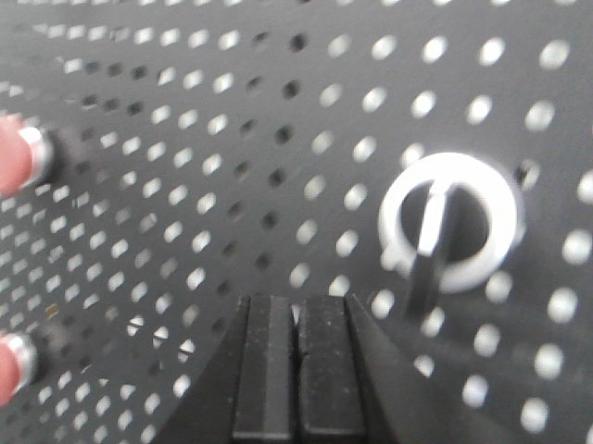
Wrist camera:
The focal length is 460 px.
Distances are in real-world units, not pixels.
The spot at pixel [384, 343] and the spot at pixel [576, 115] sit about 3.3 inches from each other.
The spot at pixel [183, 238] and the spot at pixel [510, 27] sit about 5.7 inches from each other.
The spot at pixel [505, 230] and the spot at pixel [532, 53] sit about 2.0 inches from each other.
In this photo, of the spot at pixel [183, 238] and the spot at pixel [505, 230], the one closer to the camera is the spot at pixel [505, 230].
